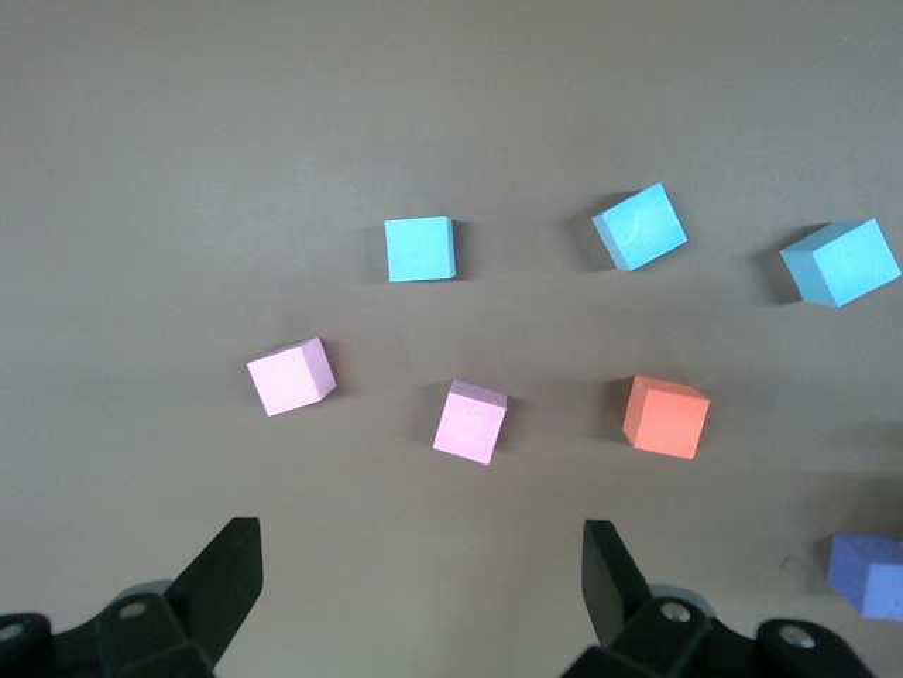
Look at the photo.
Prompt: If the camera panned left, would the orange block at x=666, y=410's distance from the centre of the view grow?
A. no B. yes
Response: B

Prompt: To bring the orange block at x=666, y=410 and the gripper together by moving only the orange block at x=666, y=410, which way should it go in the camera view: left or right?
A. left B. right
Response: A

